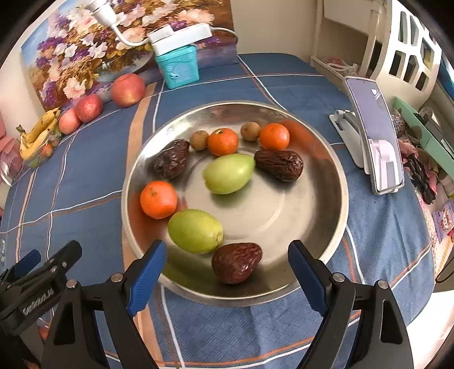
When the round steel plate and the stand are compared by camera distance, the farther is the stand.
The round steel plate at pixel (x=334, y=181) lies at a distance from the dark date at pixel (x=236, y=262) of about 0.12 meters.
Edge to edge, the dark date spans 0.04 meters.
